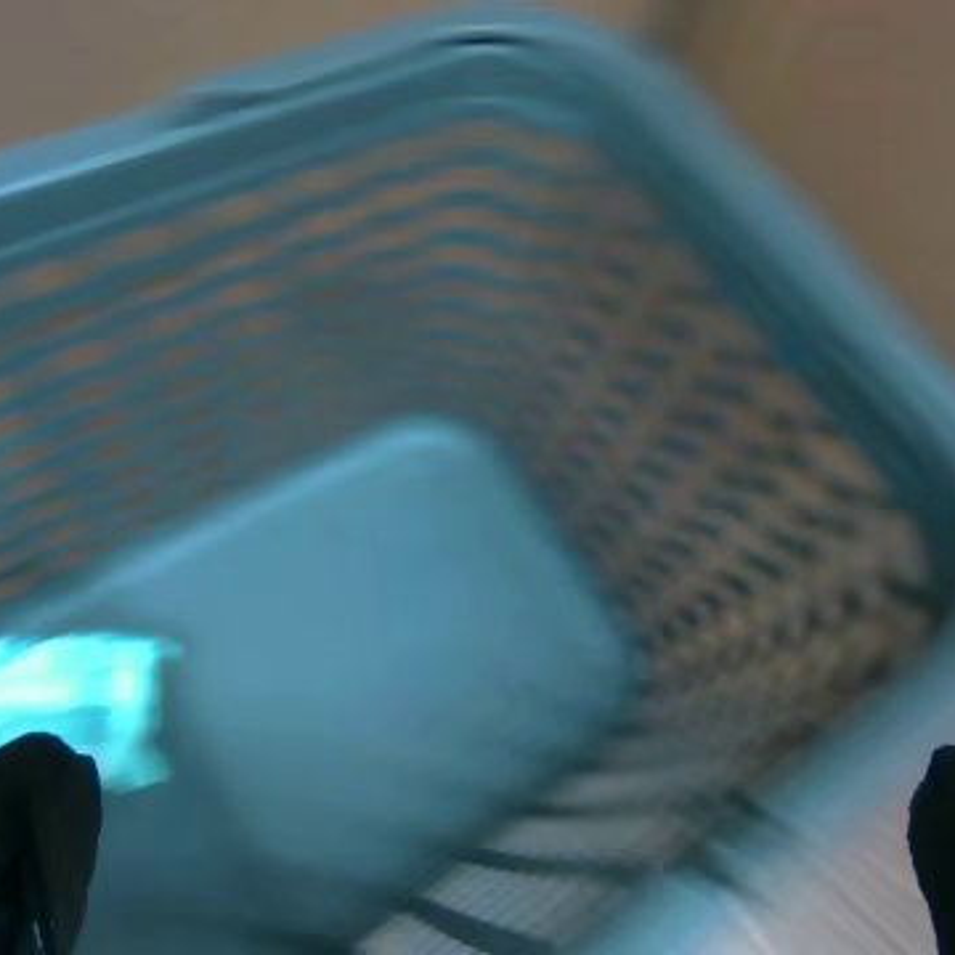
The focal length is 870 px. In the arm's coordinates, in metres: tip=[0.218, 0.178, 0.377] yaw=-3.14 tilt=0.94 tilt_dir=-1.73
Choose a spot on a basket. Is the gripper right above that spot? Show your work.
Basket: at (367, 372)
Spot straight below the gripper: (328, 882)
Error right in the image: about -0.007 m (measured in the arm's xy plane; from this camera angle, the point appears right of the landing spot)
Error up in the image: about 0.242 m
Image right, in the arm's axes = (cos(yaw), sin(yaw)) = (cos(-3.14), sin(-3.14)) = (-1.000, -0.002)
Image up, in the arm's axes = (-sin(yaw), cos(yaw)) = (0.002, -1.000)
Move = error right * image right + error up * image up = -0.007 * (-1.000, -0.002) + 0.242 * (0.002, -1.000) = (0.007, -0.242) m
Target = tip + move = (0.218, 0.178) + (0.007, -0.242) = (0.225, -0.064) m
Distance to move = sqrt(0.007^2 + (-0.242)^2) = 0.242 m
Lined up (within 0.02 m)? 0.242 >= 0.02, so no
